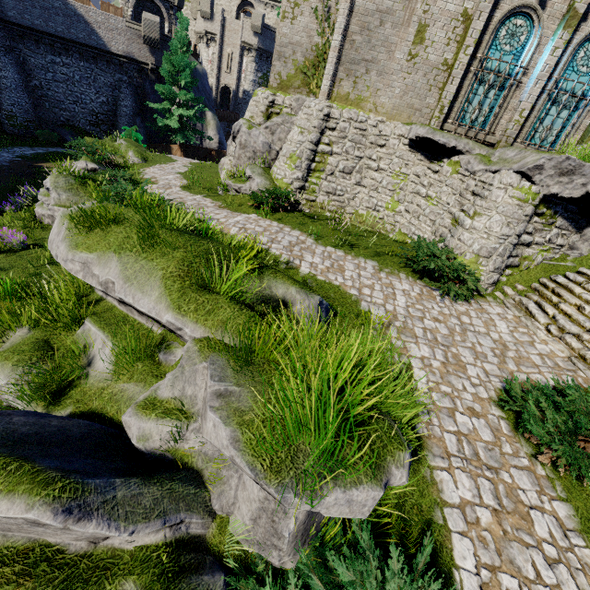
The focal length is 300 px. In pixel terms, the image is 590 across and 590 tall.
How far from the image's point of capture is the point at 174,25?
29.6 meters

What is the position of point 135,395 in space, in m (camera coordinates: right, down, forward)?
(-2.39, 1.51, 4.41)

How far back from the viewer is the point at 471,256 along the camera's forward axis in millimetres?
9250

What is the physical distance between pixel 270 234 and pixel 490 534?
831 cm

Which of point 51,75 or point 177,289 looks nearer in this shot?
point 177,289

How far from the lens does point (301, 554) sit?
267cm

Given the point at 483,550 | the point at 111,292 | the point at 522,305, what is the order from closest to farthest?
the point at 483,550 < the point at 111,292 < the point at 522,305

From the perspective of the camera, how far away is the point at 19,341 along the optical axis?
19.5ft

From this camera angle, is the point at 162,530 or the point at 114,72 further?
the point at 114,72

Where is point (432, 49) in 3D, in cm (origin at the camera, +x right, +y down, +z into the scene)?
(537, -958, 1150)

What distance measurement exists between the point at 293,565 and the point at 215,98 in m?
52.7

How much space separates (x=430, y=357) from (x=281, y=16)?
16.8 metres

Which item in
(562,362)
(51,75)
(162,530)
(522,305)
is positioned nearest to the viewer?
(162,530)

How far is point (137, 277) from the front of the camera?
15.4 feet

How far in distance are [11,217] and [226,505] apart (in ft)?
48.7

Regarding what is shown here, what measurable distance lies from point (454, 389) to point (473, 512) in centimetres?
221

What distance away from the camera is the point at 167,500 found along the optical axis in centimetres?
284

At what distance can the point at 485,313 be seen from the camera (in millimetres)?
8414

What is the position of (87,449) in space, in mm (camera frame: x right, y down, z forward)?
(-2217, 1647, 3146)

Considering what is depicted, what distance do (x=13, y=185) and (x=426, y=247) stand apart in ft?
68.2

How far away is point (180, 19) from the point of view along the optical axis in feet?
74.9

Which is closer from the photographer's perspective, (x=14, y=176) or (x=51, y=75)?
(x=14, y=176)

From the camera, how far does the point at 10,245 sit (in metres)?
9.81
